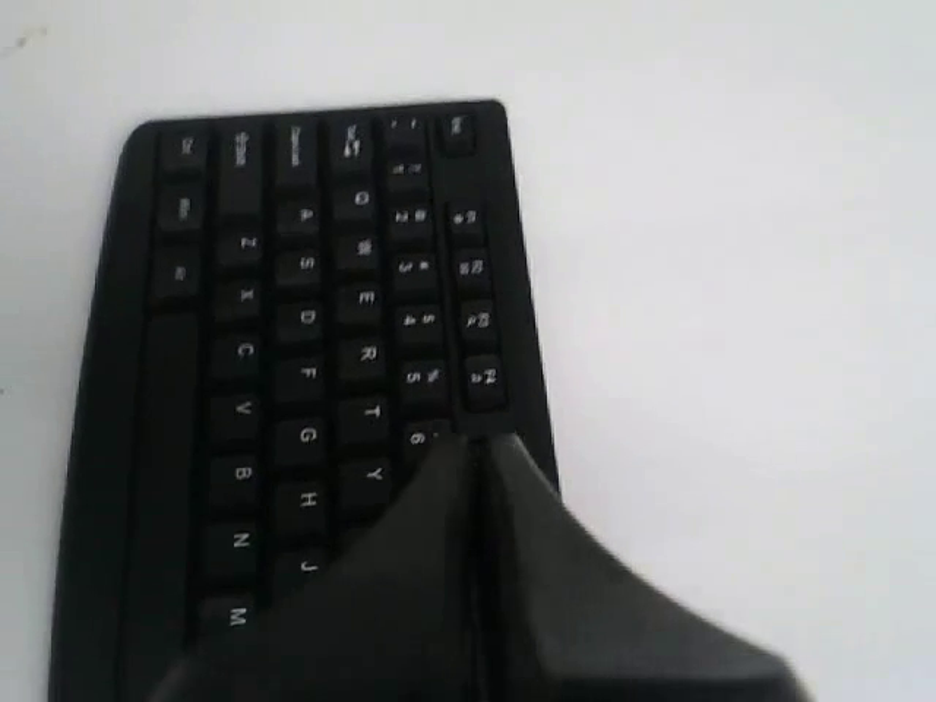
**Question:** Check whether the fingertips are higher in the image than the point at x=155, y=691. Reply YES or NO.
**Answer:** YES.

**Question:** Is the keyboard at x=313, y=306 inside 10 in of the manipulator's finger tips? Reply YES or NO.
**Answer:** YES.

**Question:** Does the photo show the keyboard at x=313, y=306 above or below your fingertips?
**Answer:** Above.

